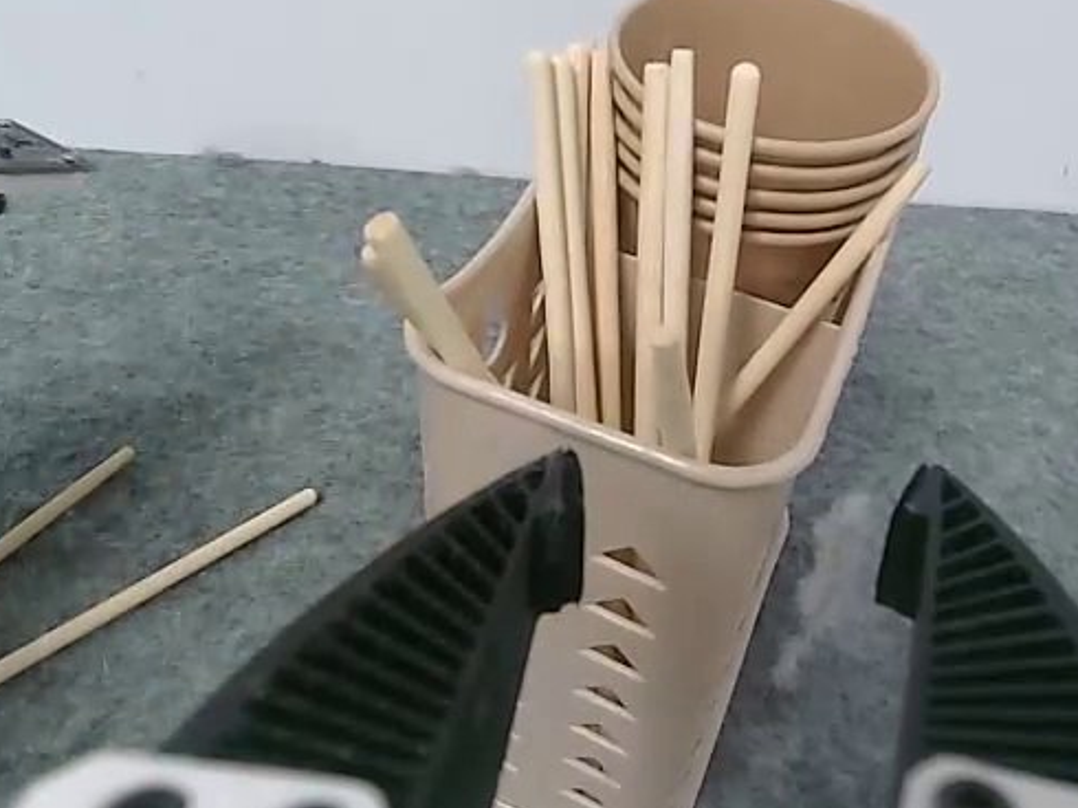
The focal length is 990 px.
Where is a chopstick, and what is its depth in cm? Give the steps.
Location: (874, 227)
Edges: (725, 406), (926, 167)
Apparent span = √((926 − 725)² + (406 − 167)²) = 312 px
Actual span ≈ 6.9 cm
Depth = focal length × actual span ÷ apparent span = 990 × 6.9 ÷ 312 = 21.9 cm
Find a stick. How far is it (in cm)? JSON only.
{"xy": [113, 608], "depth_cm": 29.3}
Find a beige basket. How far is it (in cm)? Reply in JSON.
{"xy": [630, 674], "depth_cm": 20.3}
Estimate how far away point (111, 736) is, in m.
0.265
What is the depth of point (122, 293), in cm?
39.9
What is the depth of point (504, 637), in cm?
10.3
